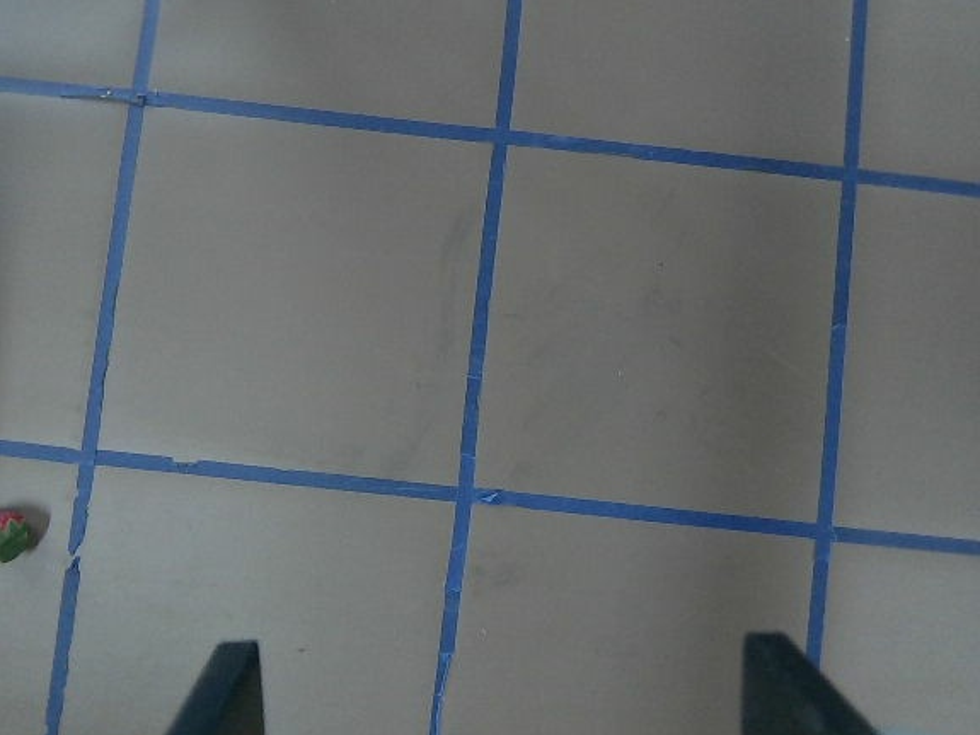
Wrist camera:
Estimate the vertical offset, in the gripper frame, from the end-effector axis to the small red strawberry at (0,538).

0.08 m down

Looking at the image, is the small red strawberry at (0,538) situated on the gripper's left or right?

left

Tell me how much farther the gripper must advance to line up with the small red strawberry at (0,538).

0.31 m

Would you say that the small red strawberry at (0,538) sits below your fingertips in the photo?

no

